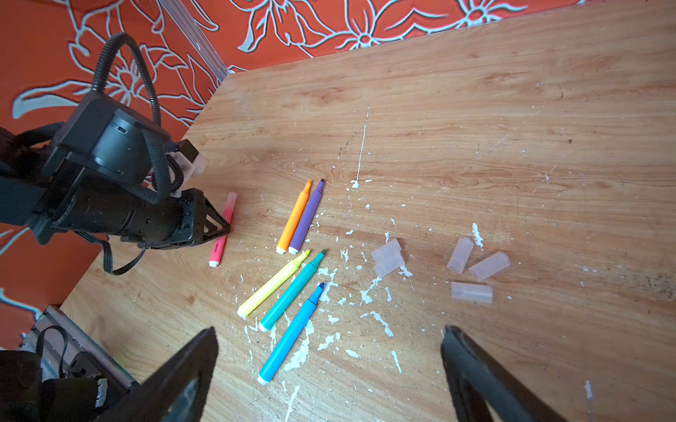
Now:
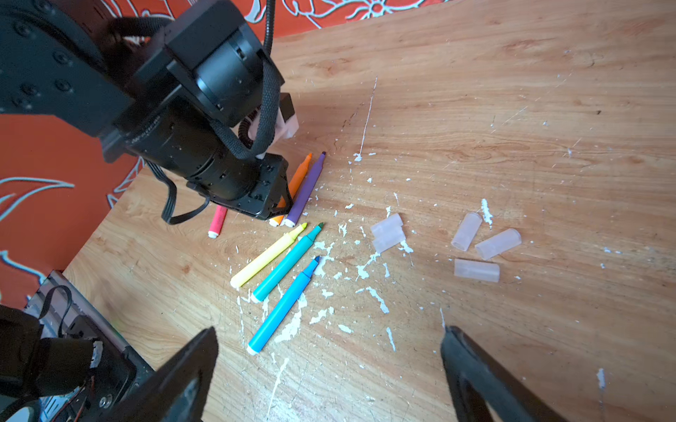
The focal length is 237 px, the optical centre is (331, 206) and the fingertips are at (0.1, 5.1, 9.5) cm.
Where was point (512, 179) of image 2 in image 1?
[498, 203]
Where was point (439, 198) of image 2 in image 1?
[433, 223]
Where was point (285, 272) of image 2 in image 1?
[291, 299]
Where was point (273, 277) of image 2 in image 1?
[279, 305]
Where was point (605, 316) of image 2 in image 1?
[588, 331]
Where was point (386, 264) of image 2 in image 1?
[387, 288]
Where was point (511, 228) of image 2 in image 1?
[500, 251]
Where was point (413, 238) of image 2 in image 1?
[412, 262]
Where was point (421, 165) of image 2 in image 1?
[415, 191]
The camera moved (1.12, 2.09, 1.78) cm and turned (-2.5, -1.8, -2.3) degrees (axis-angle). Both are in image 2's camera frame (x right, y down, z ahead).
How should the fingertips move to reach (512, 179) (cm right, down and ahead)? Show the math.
In image 1: (498, 203)
Lens distortion: small
Corrected for the turn = (498, 203) rotated by (2.5, 1.8, 2.3) degrees = (510, 199)
Shift in y = 199 - 179 = 20 px
Pixels from centre = 199 - 206 = -7 px
Depth = (focal length · move down - pixels from centre · move ahead) / shift = (237 · 2.09 - (-7) · 1.78) / 20 = (495.33 - (-12.46)) / 20 = 507.79 / 20 = 25.4 cm
Right of the camera ≈ 19.6 cm
Down from the camera ≈ -2.7 cm
Offset = (right, down, depth) - fingertips = (19.6, -2.7, 25.4) - (0.1, 5.1, 9.5) = (19.5, -7.8, 15.9) cm
Would the fingertips close on that exact spot? no
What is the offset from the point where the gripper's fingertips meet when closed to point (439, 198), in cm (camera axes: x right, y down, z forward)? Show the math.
In image 1: (433, 223)
Lens distortion: small, but non-square pixels can throw off triangulation
Depth by eye ≈ 27.7 cm
Right of the camera ≈ 12.7 cm
Down from the camera ≈ -0.8 cm
Offset = (right, down, depth) - fingertips = (12.7, -0.8, 27.7) - (0.1, 5.1, 9.5) = (12.6, -5.9, 18.2) cm
Would the fingertips close on that exact spot? no
